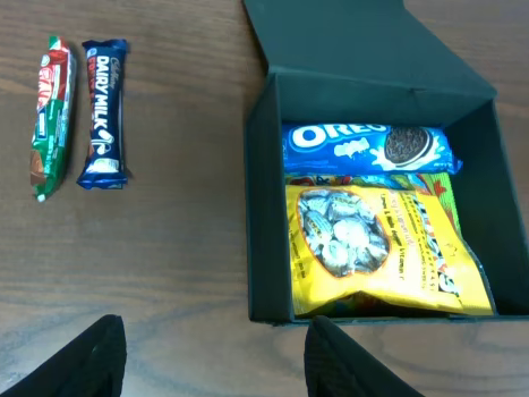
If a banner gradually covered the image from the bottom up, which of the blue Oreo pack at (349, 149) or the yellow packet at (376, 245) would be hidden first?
The yellow packet.
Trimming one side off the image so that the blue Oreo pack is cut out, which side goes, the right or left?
Right.
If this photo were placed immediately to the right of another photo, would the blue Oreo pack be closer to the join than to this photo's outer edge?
No.
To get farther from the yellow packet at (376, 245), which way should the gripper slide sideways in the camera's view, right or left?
Left.
